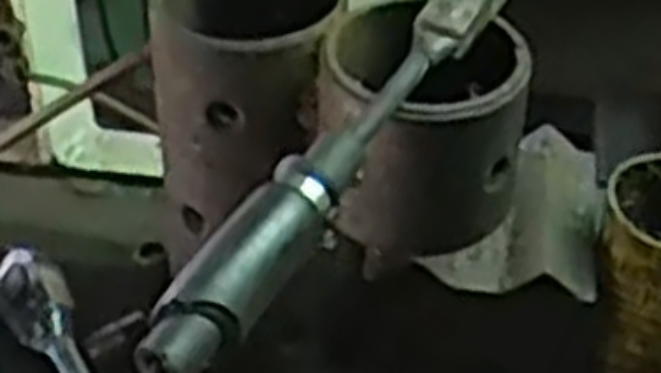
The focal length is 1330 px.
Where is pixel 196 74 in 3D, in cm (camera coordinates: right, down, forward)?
(-6.0, -5.0, 59.6)

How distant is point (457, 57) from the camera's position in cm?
56.2

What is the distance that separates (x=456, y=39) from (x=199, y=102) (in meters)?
0.12

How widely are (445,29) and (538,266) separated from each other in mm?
166

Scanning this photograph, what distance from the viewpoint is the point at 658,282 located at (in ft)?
2.20

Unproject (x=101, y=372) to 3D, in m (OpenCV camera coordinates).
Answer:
(-0.123, 0.099, 0.710)

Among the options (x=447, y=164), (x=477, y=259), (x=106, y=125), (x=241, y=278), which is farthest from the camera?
(x=106, y=125)

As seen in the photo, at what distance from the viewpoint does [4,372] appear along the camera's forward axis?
0.72 m

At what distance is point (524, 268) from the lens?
0.68m

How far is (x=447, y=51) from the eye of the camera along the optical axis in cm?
55.6

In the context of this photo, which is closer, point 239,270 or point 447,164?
point 239,270

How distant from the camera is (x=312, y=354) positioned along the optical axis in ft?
2.28

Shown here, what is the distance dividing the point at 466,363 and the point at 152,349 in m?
0.33

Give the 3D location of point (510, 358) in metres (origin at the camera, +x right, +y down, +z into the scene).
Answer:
(0.098, 0.093, 0.718)

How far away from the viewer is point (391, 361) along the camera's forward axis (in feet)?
2.40

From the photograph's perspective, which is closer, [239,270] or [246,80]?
[239,270]

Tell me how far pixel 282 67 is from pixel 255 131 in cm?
3.3

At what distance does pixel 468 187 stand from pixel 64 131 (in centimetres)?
36.3

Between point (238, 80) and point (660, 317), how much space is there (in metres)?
0.26

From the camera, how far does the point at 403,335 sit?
720 mm

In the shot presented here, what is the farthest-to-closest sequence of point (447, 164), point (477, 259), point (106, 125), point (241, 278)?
point (106, 125)
point (477, 259)
point (447, 164)
point (241, 278)

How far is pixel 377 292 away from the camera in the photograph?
2.309 ft
